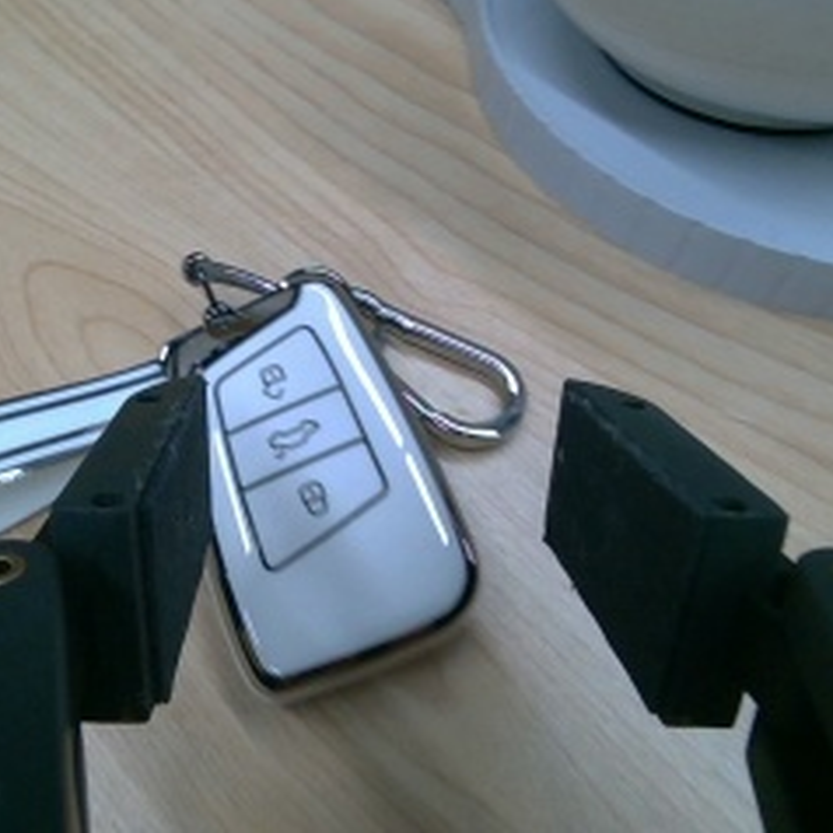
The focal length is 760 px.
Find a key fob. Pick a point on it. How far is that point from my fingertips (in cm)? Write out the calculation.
Where the fingertips would meet: pixel (381, 457), depth ≈ 11.2 cm
Key fob: pixel (344, 575), depth ≈ 11.6 cm
Ahead = object depth - fingertip depth = 11.6 - 11.2 = 0.4 cm
Right of the fingertips ≈ -0.5 cm
Down from the fingertips ≈ 1.8 cm
Straight-line distance = √(ahead² + right² + down²) = √(0.4² + (-0.5)² + 1.8²) = 1.9 cm
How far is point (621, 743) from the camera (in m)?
0.12
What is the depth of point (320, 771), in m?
0.12
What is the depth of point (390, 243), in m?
0.17
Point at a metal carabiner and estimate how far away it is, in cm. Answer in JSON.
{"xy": [467, 355], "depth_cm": 15.1}
